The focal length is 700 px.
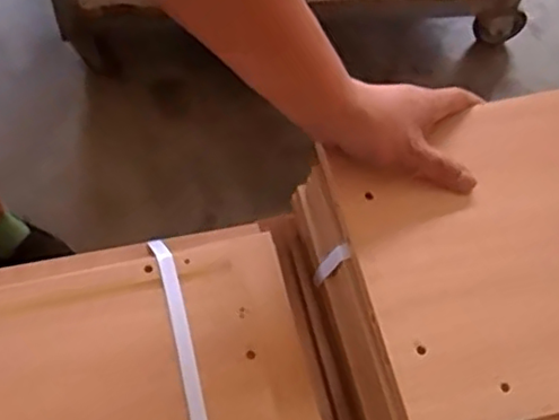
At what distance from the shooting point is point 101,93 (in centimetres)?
125.6

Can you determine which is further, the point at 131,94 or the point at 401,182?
the point at 131,94

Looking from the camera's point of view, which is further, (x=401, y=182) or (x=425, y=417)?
(x=401, y=182)

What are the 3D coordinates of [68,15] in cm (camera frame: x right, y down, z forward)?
(-33.1, -30.4, 108.1)

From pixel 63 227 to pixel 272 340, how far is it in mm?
660

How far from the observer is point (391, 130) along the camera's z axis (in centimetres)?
52.1

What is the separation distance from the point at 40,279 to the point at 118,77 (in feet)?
2.503

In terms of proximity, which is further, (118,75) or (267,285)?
(118,75)

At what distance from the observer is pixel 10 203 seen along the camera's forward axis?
1.101m

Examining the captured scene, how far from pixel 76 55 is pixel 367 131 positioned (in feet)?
2.976

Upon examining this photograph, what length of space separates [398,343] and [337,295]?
0.079 meters

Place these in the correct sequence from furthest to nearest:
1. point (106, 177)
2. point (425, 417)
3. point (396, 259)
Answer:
1. point (106, 177)
2. point (396, 259)
3. point (425, 417)

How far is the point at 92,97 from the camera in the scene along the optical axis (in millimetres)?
1246

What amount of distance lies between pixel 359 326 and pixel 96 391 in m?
0.218

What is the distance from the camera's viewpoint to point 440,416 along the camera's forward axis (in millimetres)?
486

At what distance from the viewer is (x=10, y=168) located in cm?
114.0

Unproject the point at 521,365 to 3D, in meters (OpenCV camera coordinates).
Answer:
(0.173, 0.112, 0.511)

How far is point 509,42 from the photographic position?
1428 millimetres

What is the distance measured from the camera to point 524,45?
1.437 m

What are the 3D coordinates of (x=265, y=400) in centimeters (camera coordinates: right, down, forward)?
(-1.1, 14.3, 51.7)

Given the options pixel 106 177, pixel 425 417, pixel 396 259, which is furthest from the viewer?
pixel 106 177

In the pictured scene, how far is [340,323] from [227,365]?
0.341 ft

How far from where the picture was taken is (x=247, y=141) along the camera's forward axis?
1224 millimetres
